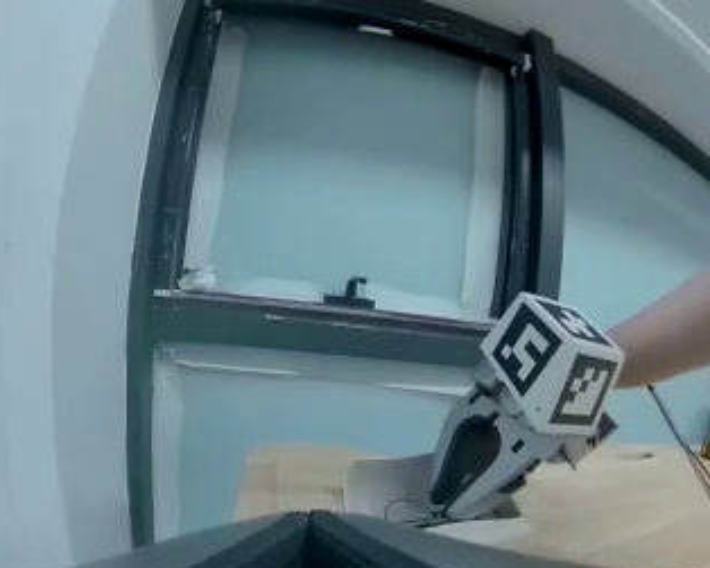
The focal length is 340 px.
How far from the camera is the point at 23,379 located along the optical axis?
0.322 m

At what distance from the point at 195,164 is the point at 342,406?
0.646m

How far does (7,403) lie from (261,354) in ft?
1.600

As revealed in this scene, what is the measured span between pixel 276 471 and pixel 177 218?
54.9cm

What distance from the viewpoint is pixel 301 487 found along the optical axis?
30.9cm

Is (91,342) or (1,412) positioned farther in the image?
(91,342)

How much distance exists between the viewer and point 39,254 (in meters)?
0.342

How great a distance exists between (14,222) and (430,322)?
77.5cm

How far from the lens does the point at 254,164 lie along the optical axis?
0.769 metres

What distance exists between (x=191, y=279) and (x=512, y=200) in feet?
2.615

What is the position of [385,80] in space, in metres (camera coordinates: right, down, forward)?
(0.086, -0.523, 0.850)

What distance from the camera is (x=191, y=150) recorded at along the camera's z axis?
677mm

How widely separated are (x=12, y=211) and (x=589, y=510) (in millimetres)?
823

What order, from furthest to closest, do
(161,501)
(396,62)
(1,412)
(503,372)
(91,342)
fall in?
(396,62) → (161,501) → (91,342) → (1,412) → (503,372)

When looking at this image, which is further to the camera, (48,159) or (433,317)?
(433,317)

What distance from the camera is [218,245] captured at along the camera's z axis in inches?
29.11

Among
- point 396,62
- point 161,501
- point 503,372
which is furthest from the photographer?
point 396,62

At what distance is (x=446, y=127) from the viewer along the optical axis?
2.884ft

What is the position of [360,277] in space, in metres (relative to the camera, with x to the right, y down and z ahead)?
(0.013, -0.017, 0.806)

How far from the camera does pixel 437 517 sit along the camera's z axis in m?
0.262

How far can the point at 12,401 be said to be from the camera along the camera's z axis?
12.38 inches

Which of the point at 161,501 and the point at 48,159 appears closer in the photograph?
the point at 48,159

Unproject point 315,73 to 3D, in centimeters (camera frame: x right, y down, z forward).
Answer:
(-8.5, -52.7, 81.2)
